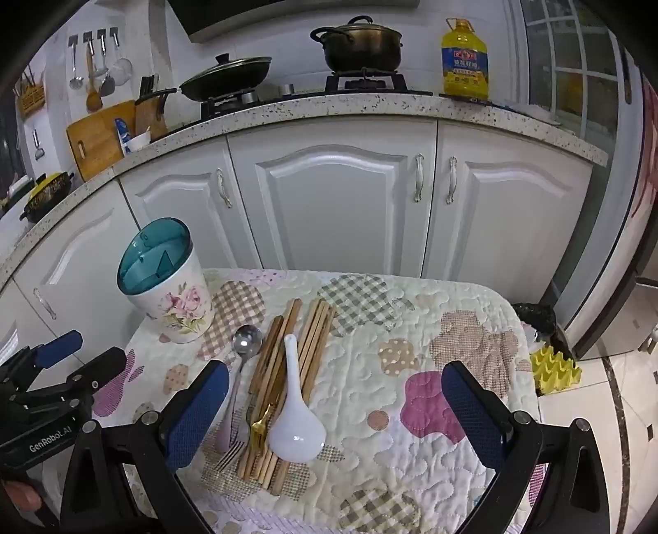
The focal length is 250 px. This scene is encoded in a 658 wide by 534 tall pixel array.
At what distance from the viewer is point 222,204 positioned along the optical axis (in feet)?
1.918

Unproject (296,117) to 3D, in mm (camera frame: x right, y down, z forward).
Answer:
(-67, -331, 396)

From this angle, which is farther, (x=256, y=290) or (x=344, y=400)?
(x=256, y=290)

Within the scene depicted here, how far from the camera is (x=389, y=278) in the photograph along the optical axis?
0.367m

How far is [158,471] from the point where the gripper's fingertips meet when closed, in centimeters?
9.9

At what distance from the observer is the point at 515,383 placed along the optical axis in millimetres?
219

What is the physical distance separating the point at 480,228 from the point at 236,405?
0.607 m

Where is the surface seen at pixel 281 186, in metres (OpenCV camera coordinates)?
(-0.114, -0.241, 0.535)

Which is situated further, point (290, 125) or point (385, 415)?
point (290, 125)

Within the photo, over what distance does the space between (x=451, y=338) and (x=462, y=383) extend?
0.217 m

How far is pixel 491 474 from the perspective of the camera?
0.517 feet

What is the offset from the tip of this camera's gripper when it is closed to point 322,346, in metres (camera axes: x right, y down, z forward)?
(-0.012, 0.028, 0.164)

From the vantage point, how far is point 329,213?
569 mm

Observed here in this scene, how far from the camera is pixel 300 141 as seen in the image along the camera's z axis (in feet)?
1.484

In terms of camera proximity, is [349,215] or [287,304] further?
[349,215]

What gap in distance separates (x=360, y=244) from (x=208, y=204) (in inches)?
16.39

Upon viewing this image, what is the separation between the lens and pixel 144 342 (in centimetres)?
32.0

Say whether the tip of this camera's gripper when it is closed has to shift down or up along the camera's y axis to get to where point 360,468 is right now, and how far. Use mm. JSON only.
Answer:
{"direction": "down", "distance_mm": 126}

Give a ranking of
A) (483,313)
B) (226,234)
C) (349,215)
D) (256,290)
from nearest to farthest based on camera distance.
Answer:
1. (483,313)
2. (256,290)
3. (349,215)
4. (226,234)

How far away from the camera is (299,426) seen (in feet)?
0.703

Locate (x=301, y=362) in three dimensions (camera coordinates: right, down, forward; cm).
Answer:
(-3.4, 8.0, 27.9)

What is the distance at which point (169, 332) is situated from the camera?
0.965 feet

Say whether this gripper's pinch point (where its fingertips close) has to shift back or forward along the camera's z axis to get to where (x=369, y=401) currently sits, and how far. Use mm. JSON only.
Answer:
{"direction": "forward", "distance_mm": 112}

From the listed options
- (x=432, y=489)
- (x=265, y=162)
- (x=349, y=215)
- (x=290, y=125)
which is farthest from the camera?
(x=349, y=215)

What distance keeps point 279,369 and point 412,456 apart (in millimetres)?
172

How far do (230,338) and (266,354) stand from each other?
0.066 metres

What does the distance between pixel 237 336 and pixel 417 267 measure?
1.644ft
